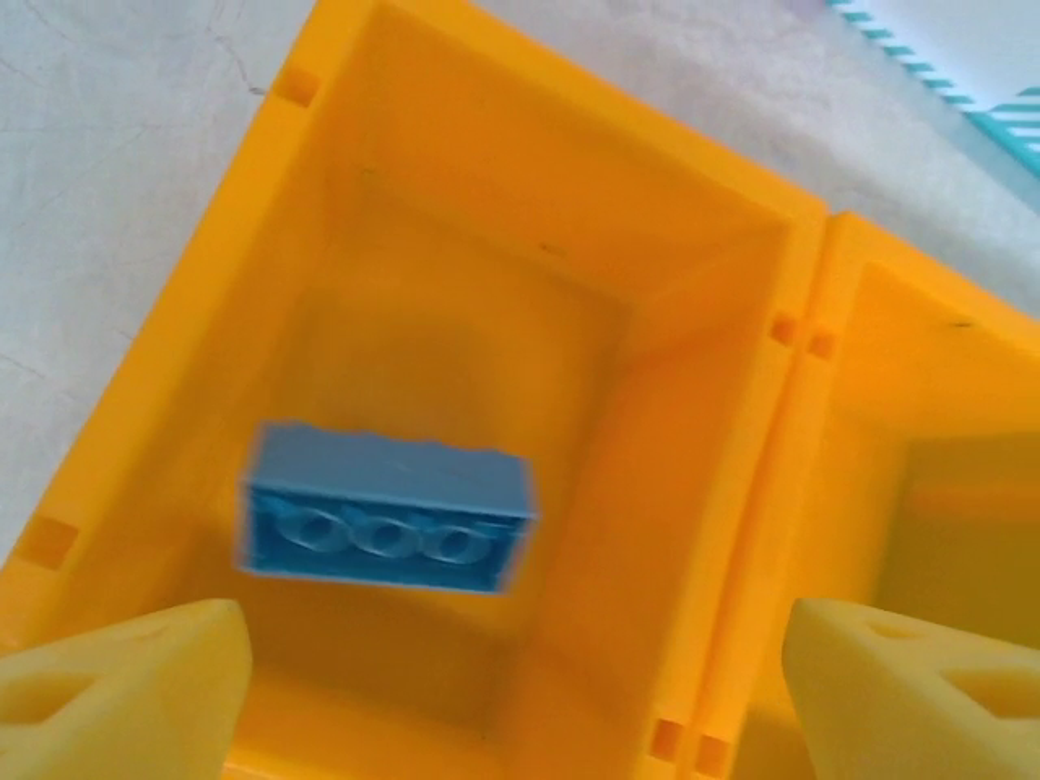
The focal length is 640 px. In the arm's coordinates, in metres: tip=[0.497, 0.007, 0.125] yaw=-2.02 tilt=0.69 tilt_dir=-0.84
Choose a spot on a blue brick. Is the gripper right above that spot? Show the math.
Blue brick: pixel (355, 507)
Spot straight below the gripper: (433, 582)
Error right in the picture: about -0.020 m
Error up in the picture: about 0.018 m
Picture right, in the arm's axes = (cos(yaw), sin(yaw)) = (cos(-2.02), sin(-2.02)) = (-0.434, -0.901)
Picture up, in the arm's axes = (-sin(yaw), cos(yaw)) = (0.901, -0.434)
Move = error right * picture right + error up * picture up = -0.020 * (-0.434, -0.901) + 0.018 * (0.901, -0.434) = (0.025, 0.010) m
Target = tip + move = (0.497, 0.007) + (0.025, 0.010) = (0.522, 0.017) m
Length of the move = sqrt(0.025^2 + 0.010^2) = 0.027 m
Lined up (within 0.02 m)? 0.027 >= 0.02, so no
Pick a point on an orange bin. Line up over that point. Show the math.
Orange bin: pixel (457, 244)
Spot straight below the gripper: (433, 582)
Error right in the picture: about 0.011 m
Error up in the picture: about 0.099 m
Picture right, in the arm's axes = (cos(yaw), sin(yaw)) = (cos(-2.02), sin(-2.02)) = (-0.434, -0.901)
Picture up, in the arm's axes = (-sin(yaw), cos(yaw)) = (0.901, -0.434)
Move = error right * picture right + error up * picture up = 0.011 * (-0.434, -0.901) + 0.099 * (0.901, -0.434) = (0.084, -0.053) m
Target = tip + move = (0.497, 0.007) + (0.084, -0.053) = (0.581, -0.046) m
Length of the move = sqrt(0.084^2 + (-0.053)^2) = 0.099 m
Lined up to begin with (within 0.02 m)? 0.099 >= 0.02, so no
